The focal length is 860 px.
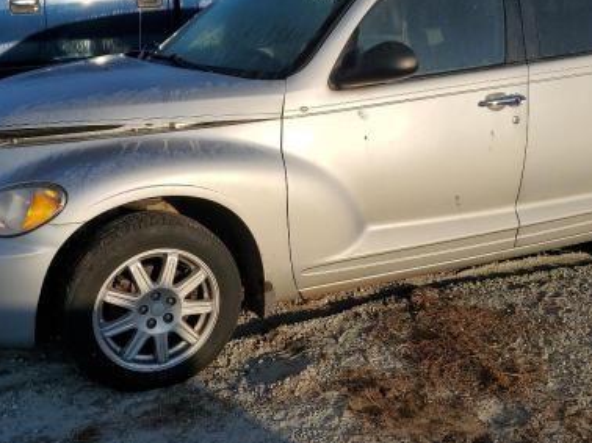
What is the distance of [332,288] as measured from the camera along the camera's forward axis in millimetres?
3896

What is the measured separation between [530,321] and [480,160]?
851 mm

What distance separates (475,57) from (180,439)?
215 cm

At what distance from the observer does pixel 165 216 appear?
344cm

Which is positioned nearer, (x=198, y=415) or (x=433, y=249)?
(x=198, y=415)

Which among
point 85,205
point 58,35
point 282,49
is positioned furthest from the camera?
point 58,35

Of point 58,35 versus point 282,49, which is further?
point 58,35

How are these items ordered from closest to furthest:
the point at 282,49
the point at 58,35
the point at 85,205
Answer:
the point at 85,205, the point at 282,49, the point at 58,35

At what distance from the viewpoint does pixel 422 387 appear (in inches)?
140

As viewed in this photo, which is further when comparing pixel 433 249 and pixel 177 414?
pixel 433 249

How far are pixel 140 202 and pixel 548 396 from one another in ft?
6.05

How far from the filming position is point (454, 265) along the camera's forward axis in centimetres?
416

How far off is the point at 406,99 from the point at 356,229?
0.61 metres

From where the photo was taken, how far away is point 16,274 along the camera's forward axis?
10.6ft

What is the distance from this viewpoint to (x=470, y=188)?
3979mm

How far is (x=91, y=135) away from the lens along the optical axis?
11.2 ft

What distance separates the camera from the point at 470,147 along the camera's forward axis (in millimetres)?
3918

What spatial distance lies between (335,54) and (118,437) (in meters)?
1.81

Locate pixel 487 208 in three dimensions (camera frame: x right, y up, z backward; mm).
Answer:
(910, 60, -4075)

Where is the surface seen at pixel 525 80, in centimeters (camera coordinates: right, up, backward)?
(107, 66, -401)

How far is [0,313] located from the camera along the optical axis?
3305 mm

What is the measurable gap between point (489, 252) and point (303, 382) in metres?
1.20

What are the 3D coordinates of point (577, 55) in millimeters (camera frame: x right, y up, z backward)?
(1362, 805, -4160)
